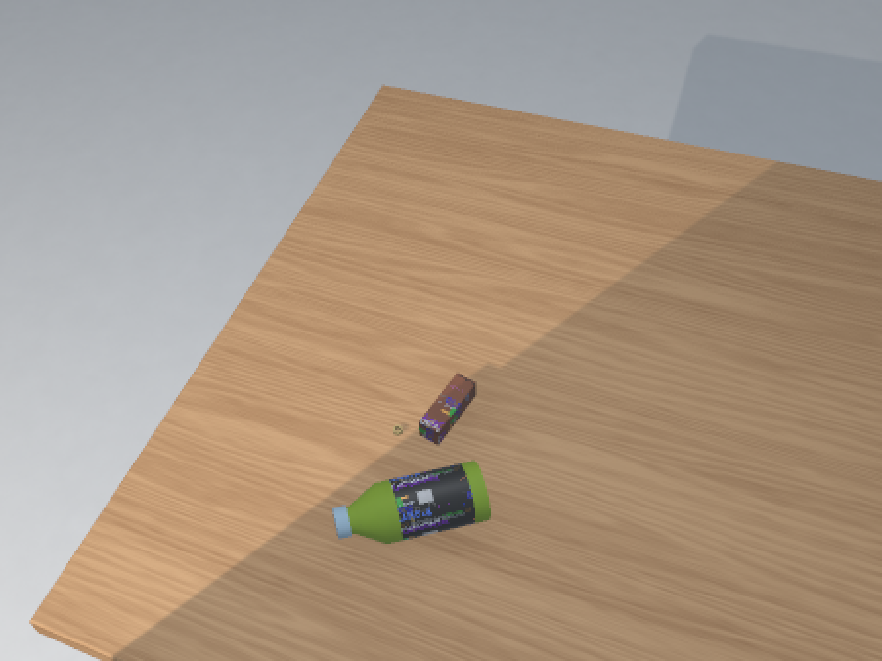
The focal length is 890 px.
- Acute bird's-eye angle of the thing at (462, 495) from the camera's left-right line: 16 degrees
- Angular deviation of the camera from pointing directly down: 40 degrees
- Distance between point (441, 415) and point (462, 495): 116 millimeters
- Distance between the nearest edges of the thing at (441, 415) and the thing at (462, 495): 48 millimeters
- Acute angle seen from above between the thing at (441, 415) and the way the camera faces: 32 degrees
